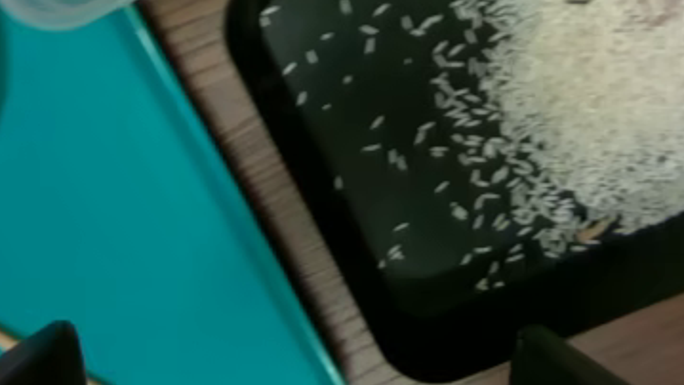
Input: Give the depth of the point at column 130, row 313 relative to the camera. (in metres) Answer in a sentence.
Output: The range from the camera to the point at column 130, row 313 is 0.305 metres.
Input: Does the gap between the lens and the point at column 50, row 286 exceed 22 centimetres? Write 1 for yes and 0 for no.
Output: 1
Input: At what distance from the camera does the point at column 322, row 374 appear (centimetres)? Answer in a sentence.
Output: The distance from the camera to the point at column 322, row 374 is 31.0 centimetres.
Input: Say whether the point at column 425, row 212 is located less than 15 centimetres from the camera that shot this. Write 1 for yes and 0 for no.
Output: 0
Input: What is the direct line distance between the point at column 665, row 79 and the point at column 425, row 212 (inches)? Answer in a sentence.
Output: The point at column 425, row 212 lies at a distance from the point at column 665, row 79 of about 4.6 inches.
